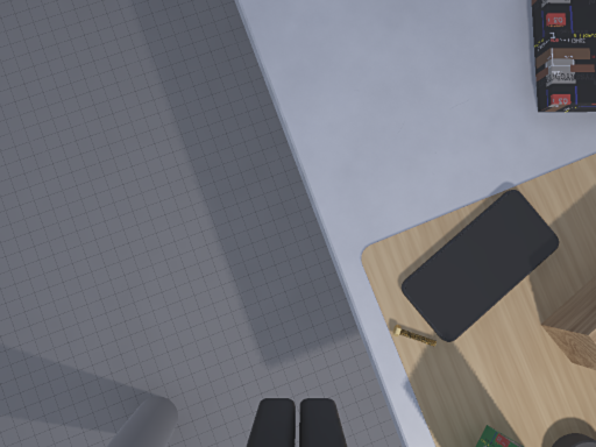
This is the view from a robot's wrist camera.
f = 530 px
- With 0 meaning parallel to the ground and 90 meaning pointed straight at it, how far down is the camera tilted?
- 84 deg.
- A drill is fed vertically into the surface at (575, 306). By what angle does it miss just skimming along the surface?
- 0 deg.
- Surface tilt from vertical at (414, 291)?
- 89 deg.
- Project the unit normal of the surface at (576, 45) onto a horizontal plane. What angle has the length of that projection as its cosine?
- 90 deg.
